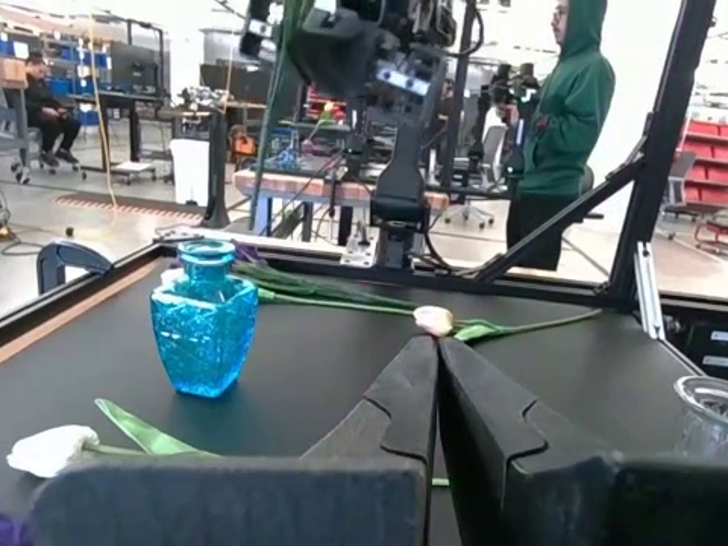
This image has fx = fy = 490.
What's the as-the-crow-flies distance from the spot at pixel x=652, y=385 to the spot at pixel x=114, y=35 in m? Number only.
5.327

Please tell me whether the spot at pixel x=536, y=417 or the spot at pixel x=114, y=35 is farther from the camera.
spot at pixel x=114, y=35

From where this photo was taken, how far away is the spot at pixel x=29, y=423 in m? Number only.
0.383

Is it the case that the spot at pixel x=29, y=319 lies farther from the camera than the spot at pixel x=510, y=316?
no

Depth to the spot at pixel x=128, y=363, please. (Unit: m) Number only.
0.475

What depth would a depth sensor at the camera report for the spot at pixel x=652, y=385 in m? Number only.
0.516

